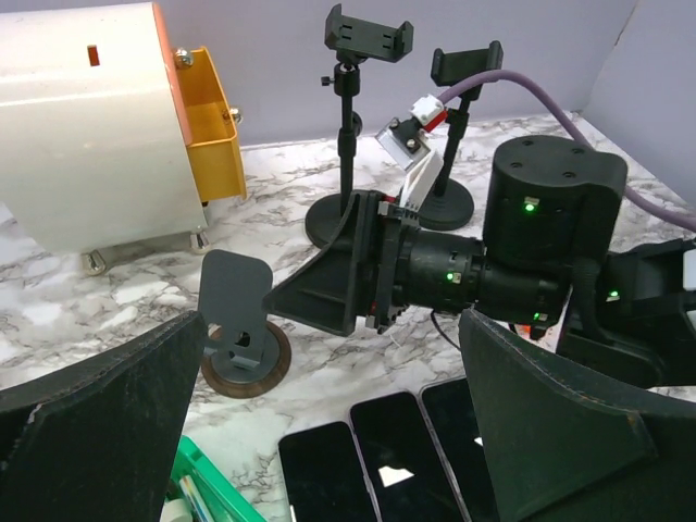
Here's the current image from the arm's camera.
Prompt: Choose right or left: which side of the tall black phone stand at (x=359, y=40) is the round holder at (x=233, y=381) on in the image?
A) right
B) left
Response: B

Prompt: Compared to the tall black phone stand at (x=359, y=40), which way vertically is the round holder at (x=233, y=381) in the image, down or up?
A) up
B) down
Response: B

